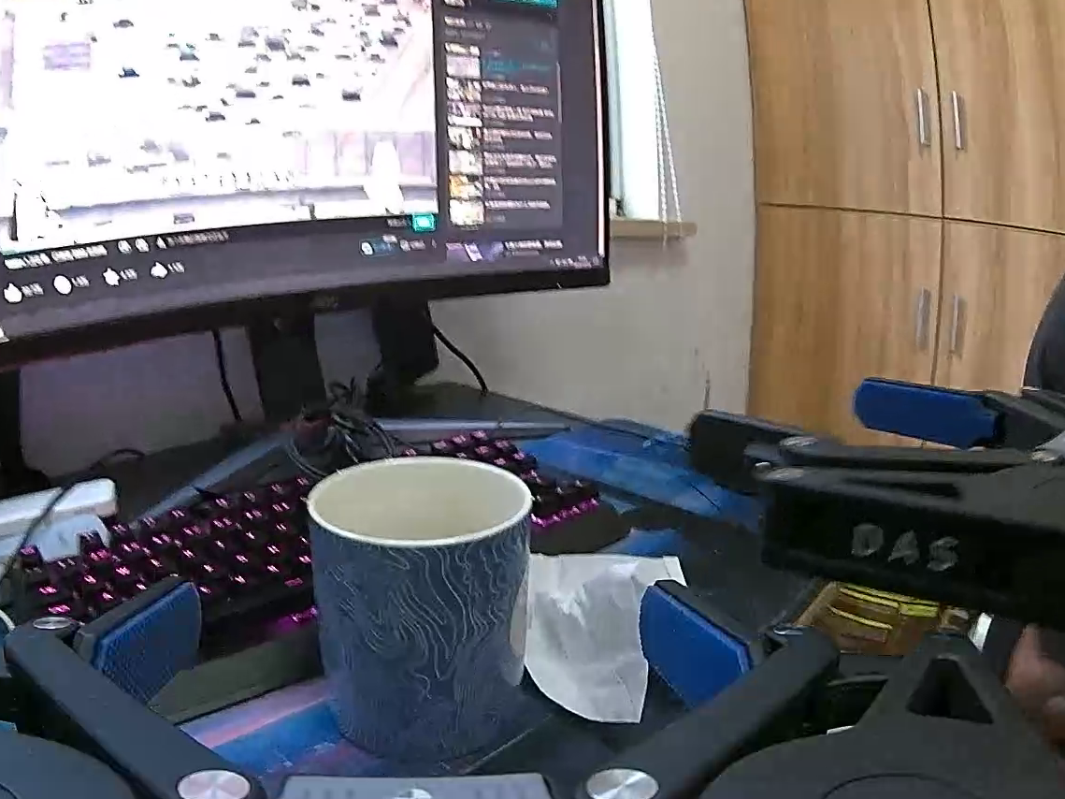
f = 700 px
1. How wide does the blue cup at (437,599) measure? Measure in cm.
7.5 centimetres
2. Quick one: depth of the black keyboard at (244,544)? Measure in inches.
14.1 inches
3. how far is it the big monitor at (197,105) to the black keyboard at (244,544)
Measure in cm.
31.5 centimetres
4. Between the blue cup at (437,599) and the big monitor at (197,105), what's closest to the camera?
The blue cup
